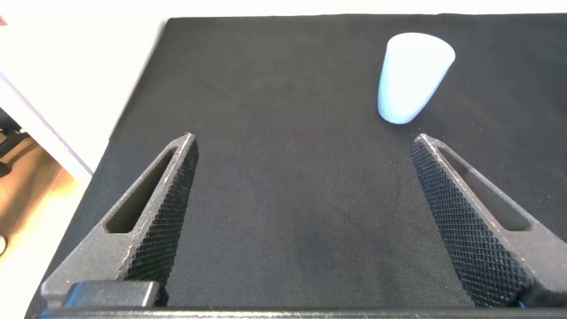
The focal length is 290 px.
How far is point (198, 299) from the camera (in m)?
0.279
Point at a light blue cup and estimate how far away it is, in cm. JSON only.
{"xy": [414, 71], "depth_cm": 33.2}
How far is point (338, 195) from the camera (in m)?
0.347
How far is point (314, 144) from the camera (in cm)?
39.6
